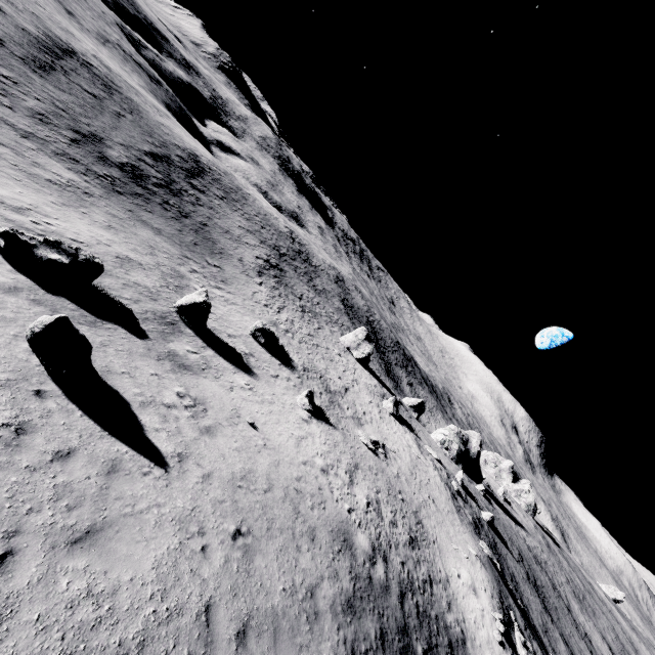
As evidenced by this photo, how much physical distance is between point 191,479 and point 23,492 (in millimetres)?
4212

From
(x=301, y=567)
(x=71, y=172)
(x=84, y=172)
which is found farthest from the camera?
(x=84, y=172)

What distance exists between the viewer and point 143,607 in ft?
21.2

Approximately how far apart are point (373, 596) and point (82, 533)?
11.1m

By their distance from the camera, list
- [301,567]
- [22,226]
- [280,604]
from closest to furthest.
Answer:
[280,604] → [301,567] → [22,226]

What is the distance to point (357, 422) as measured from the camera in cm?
3116

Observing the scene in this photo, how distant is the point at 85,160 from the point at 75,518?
32.1m

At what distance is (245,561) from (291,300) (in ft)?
139

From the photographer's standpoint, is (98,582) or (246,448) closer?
(98,582)

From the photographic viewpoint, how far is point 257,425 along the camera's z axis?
1638cm

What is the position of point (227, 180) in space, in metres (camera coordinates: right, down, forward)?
(-19.15, -28.18, 62.84)

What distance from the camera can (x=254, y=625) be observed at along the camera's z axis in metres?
7.96

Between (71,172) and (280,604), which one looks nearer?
(280,604)

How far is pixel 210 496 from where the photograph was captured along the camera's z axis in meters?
9.96

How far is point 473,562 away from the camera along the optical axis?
77.9ft

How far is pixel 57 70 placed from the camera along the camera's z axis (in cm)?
3391

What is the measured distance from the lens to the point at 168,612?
6.70 metres

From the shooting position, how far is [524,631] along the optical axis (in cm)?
2345

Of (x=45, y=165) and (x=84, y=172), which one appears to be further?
(x=84, y=172)

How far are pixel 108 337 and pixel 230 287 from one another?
80.6ft

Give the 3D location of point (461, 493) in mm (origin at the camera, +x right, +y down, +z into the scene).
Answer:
(16236, 20217, 39812)

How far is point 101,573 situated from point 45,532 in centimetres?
132

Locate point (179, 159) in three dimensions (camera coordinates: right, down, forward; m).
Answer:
(-21.79, -24.80, 48.25)
